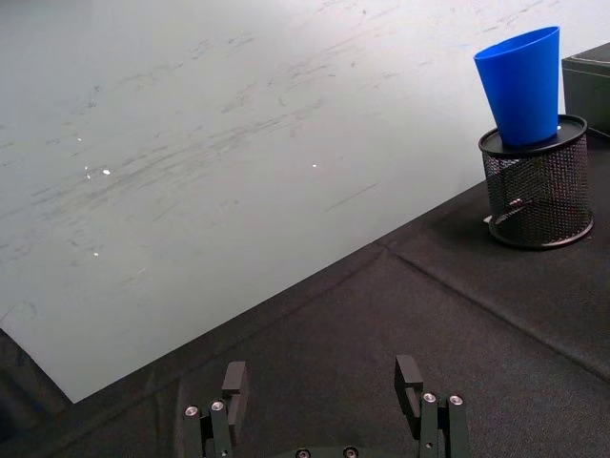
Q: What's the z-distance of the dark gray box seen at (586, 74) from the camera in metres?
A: Approx. 0.480 metres
